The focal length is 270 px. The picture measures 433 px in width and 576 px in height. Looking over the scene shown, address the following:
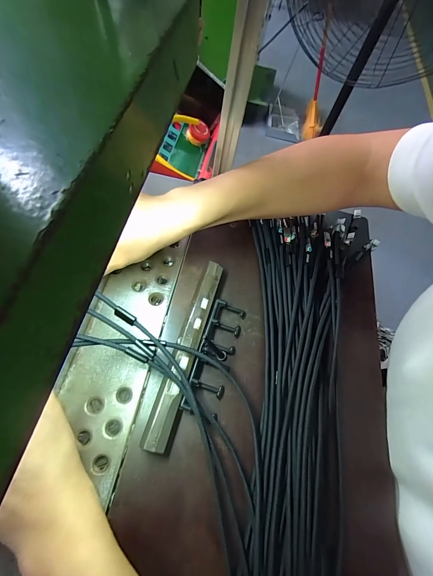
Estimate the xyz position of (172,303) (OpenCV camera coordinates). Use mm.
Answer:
(-46, 16, 283)

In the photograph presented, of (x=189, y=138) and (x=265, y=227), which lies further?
(x=189, y=138)

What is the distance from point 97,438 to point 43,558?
0.240ft

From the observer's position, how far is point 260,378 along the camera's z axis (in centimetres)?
25.9

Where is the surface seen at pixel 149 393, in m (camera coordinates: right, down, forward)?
(-0.061, 0.095, 0.242)

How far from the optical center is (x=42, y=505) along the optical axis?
6.65 inches

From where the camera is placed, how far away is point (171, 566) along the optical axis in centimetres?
19.5

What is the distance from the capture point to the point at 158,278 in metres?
0.29

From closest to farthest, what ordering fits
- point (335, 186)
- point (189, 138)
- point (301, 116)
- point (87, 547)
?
point (87, 547)
point (335, 186)
point (189, 138)
point (301, 116)

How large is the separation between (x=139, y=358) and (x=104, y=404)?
0.186 ft

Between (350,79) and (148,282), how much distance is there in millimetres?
1062

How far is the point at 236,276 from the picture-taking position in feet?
1.00

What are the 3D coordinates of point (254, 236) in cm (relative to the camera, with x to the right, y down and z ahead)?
(4.6, -6.3, 32.8)

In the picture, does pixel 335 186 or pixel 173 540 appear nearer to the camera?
pixel 173 540

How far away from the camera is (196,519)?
0.21m

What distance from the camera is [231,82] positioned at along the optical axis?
0.693ft

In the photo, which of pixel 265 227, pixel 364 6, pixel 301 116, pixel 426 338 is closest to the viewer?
pixel 426 338

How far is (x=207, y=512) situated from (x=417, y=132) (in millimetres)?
364

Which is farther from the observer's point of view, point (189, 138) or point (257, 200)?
point (189, 138)

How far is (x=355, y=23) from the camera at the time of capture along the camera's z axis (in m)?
0.82

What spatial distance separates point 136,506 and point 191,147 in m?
0.50

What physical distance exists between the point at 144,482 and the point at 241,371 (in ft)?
0.39

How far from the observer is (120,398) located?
0.781 ft
